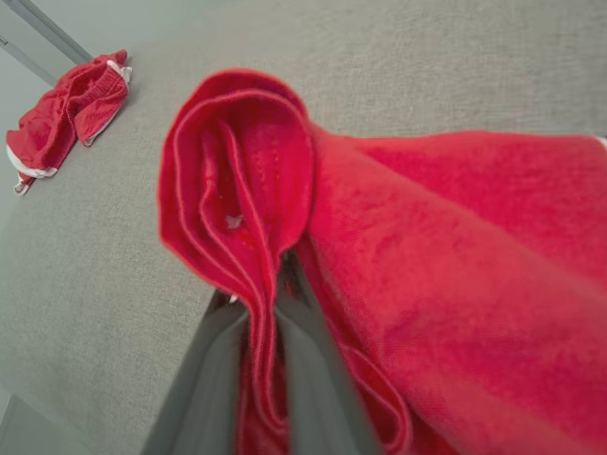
farther target (point (114, 120), point (100, 48)) = point (100, 48)
point (13, 328) / point (100, 48) distance (centimetres) = 80
nearest to cam (point (13, 328)|point (123, 345)) = point (123, 345)
point (106, 432) depth (from camera) (centimetres) = 23
nearer of point (83, 349) and point (16, 159) = point (83, 349)
point-to-point distance point (16, 159)–point (123, 345) (centimetres) = 34
point (106, 432) / point (114, 120) distance (centimetres) = 32
